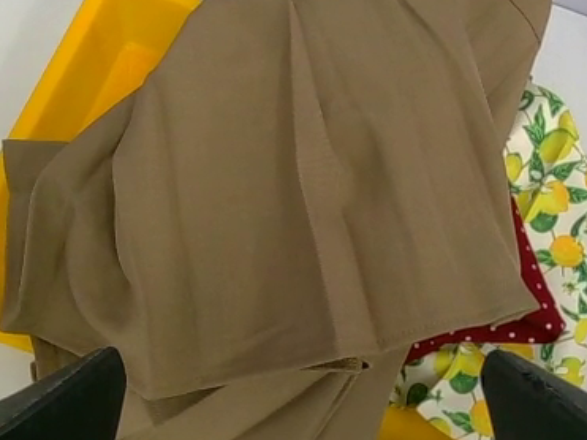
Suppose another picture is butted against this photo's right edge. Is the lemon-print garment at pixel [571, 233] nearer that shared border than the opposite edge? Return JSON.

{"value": "yes"}

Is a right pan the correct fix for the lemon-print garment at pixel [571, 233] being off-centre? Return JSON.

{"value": "yes"}

